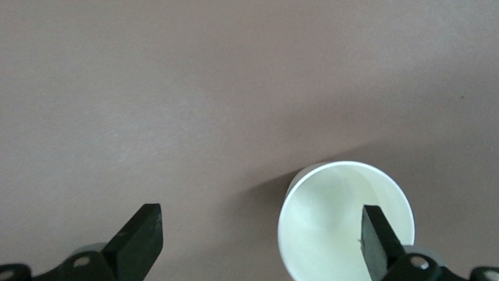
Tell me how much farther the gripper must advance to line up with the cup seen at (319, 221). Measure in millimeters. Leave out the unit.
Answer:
93
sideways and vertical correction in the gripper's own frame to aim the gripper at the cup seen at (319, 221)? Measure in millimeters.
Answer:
39 right, 44 down
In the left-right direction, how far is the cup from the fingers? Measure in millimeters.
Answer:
39 right
